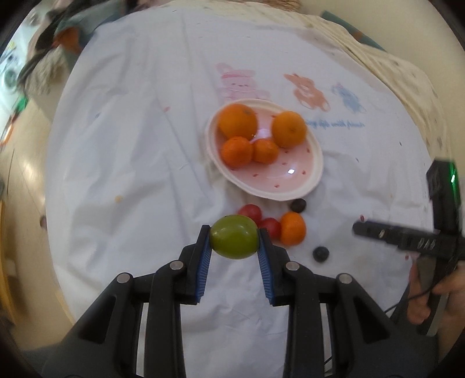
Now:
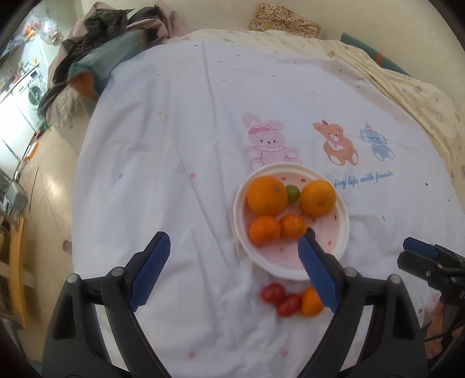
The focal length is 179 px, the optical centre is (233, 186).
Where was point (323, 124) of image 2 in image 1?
[294, 76]
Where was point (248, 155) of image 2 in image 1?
[221, 94]
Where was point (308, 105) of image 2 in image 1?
[281, 60]
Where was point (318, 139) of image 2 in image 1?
[289, 86]
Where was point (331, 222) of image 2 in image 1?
[304, 154]
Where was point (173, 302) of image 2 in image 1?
[143, 228]
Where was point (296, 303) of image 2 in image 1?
[274, 228]
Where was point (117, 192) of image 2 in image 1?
[93, 128]
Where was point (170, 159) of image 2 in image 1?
[146, 97]
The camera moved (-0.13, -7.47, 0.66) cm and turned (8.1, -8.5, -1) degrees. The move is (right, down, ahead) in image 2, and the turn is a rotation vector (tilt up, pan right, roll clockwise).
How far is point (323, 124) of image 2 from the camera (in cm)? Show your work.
Match in image 1: (294, 76)
Lens distortion: too large to triangulate
Depth ≈ 38.5 cm
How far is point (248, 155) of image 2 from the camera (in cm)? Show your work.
Match in image 1: (221, 94)
Lens distortion: too large to triangulate
Depth ≈ 33.0 cm
